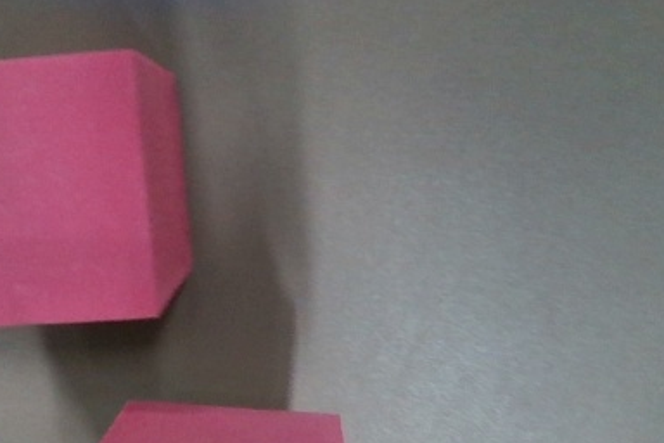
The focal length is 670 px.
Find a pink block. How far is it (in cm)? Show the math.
Position in the image: (38, 166)
Edge pixels: (23, 59), (42, 322)
Span in pixels = √((42 − 23)² + (322 − 59)²) = 264 px
True span ≈ 5.8 cm
Distance from the camera = focal length × true span ÷ span in pixels = 670 × 5.8 ÷ 264 = 14.7 cm
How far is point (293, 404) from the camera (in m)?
0.220
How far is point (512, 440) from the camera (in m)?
0.221
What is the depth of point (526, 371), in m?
0.215
